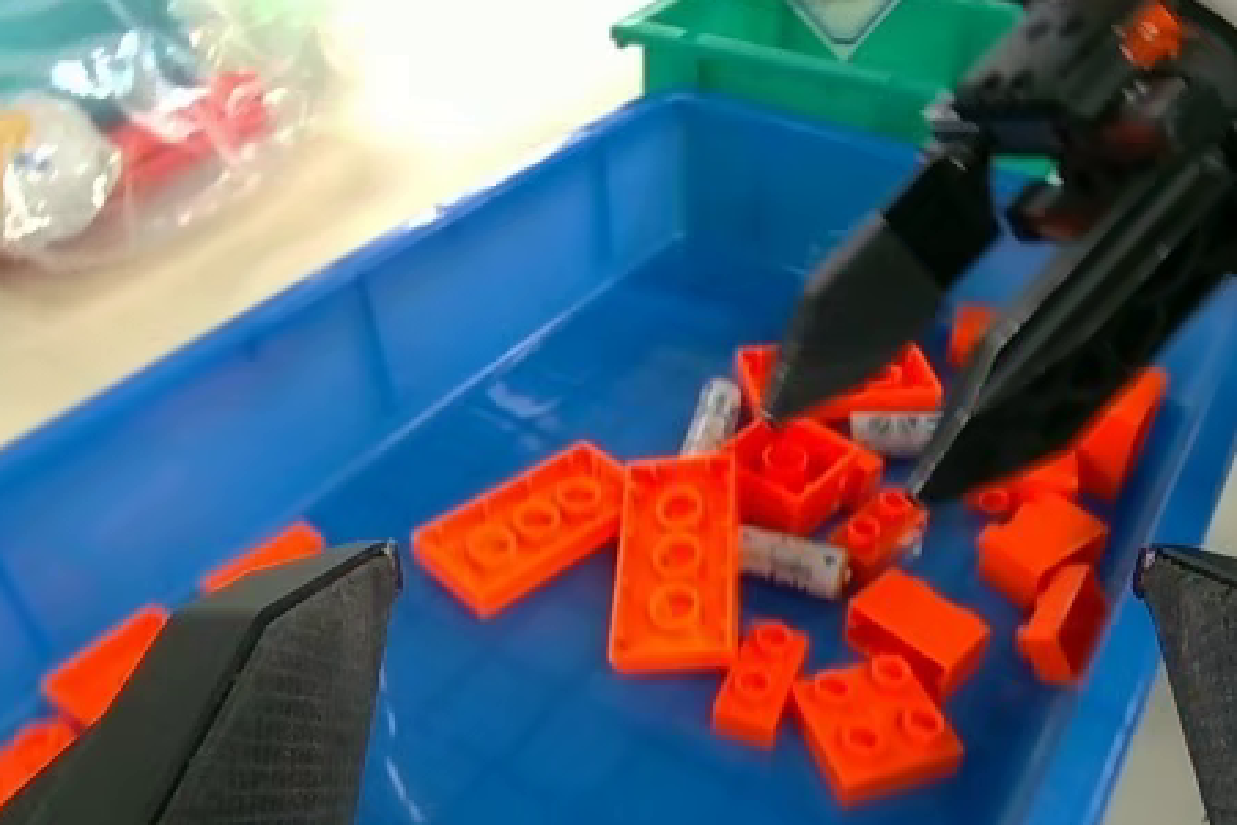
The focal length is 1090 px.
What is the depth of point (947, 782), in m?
0.23
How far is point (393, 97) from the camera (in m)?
0.53
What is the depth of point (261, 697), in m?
0.07
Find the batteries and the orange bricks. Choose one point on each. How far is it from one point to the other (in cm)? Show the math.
Batteries: pixel (799, 560), depth ≈ 26.7 cm
Orange bricks: pixel (673, 555), depth ≈ 26.1 cm
Difference in the image plane ≈ 3.1 cm
Depth difference = 26.7 - 26.1 = 0.6 cm
Distance = sqrt(difference in the image plane^2 + depth difference^2) = sqrt(3.1^2 + 0.6^2) = 3.2 cm
